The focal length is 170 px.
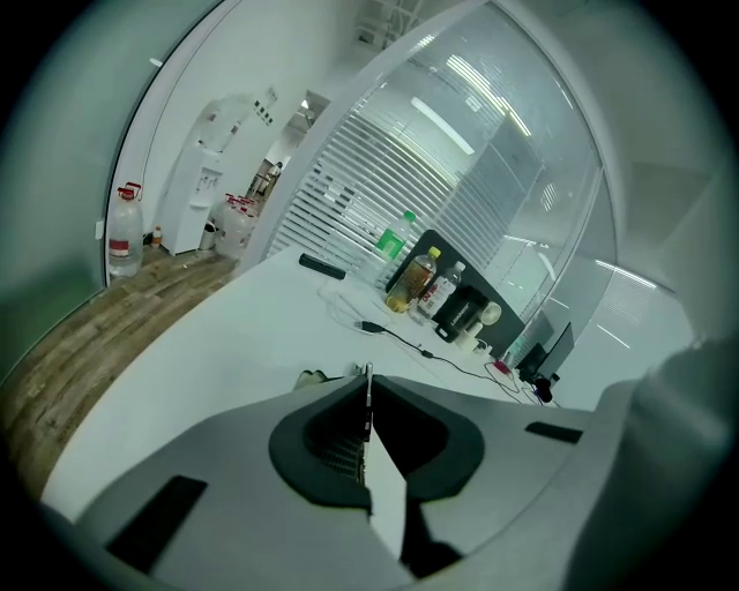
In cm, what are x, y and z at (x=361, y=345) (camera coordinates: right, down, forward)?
(-1.0, 7.6, 24.6)

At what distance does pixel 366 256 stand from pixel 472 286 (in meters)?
0.353

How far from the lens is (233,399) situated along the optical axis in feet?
0.297

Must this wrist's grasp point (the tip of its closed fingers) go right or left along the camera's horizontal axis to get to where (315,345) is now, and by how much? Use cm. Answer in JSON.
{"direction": "left", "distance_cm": 6.9}

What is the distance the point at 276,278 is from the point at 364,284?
292mm

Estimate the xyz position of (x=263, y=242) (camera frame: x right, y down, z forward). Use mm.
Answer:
(-298, -143, 440)

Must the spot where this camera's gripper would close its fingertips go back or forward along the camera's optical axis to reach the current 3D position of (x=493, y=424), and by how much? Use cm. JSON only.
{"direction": "back", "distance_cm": 6.6}

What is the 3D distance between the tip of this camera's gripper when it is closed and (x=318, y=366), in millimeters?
85

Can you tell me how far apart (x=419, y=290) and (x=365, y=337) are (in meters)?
0.240

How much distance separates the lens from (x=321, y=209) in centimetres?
45.9

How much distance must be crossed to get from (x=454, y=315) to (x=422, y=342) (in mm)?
192

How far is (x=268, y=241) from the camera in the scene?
44.7 cm

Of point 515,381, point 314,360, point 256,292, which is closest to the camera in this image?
point 314,360

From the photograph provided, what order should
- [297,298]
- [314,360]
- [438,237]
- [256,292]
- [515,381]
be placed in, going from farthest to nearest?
[515,381], [438,237], [297,298], [256,292], [314,360]

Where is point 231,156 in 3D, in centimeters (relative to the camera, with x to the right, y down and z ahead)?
(-123.6, -123.5, 107.4)

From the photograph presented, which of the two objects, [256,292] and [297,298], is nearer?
[256,292]

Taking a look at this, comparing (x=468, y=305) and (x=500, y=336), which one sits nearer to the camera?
(x=468, y=305)

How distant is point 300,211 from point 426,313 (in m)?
0.468

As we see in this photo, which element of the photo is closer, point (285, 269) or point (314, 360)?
point (314, 360)

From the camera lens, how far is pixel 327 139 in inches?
14.25

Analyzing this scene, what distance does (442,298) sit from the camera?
47.8cm

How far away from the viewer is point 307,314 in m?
0.232

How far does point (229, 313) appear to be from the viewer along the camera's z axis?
147 mm

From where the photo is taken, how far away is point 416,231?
52.9 cm

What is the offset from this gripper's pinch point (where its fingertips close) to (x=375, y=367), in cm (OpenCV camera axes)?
(0.1, 4.4, 10.8)

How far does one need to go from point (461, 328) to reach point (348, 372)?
1.536ft

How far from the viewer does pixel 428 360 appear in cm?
33.2
